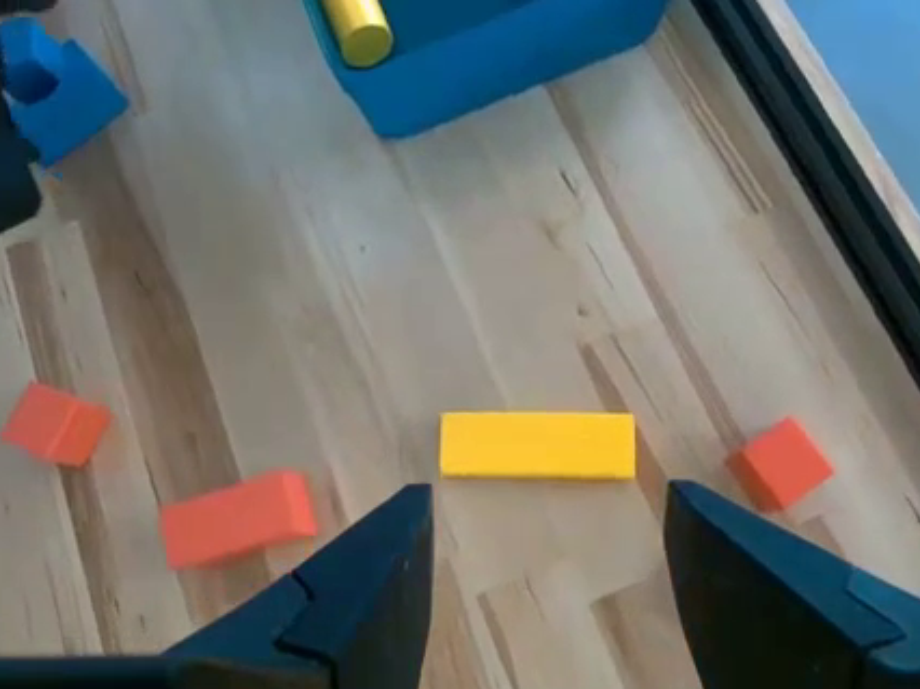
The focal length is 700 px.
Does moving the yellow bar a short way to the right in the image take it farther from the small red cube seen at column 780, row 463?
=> No.
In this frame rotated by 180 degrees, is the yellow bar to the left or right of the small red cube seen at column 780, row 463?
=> Right.
